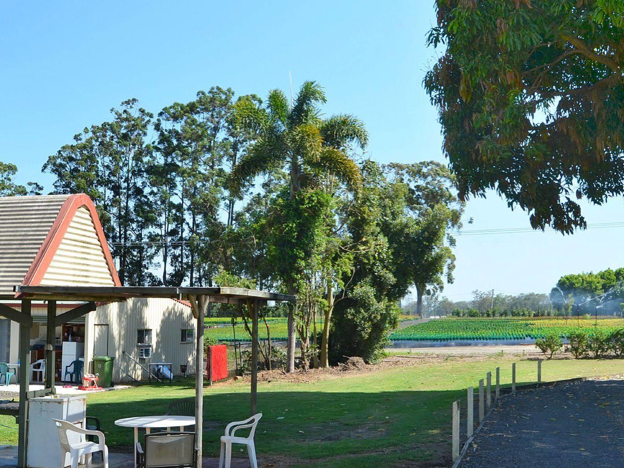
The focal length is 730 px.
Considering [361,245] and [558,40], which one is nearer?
[558,40]

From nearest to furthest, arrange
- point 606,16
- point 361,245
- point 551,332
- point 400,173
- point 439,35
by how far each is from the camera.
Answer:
1. point 606,16
2. point 439,35
3. point 361,245
4. point 551,332
5. point 400,173

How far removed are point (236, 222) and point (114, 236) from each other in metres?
8.53

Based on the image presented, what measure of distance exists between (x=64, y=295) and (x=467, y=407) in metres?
7.78

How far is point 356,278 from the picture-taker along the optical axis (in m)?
31.9

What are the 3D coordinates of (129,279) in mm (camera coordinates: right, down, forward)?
(-12874, 3228, 50655)

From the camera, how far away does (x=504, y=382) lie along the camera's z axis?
23352 mm

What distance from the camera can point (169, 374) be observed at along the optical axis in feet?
86.0

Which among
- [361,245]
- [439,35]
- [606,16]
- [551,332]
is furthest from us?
[551,332]

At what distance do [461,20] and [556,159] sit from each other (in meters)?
5.71

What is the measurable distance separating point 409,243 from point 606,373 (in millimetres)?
11491

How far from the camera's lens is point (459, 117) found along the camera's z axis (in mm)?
19006

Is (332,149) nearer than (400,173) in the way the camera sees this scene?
Yes

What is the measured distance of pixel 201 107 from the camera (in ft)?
175

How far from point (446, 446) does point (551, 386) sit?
11308 mm

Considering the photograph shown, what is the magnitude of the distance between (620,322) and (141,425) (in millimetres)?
63581

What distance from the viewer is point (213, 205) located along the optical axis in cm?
5087

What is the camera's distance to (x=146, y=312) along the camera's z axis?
2677 centimetres

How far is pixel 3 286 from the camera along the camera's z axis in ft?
33.9

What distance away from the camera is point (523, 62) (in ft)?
53.8

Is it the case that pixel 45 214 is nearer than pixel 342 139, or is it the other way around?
pixel 45 214

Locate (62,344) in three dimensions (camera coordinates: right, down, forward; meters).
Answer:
(-8.65, 3.82, 24.76)

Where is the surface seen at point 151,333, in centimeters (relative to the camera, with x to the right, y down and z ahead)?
(-598, 369, 2678)
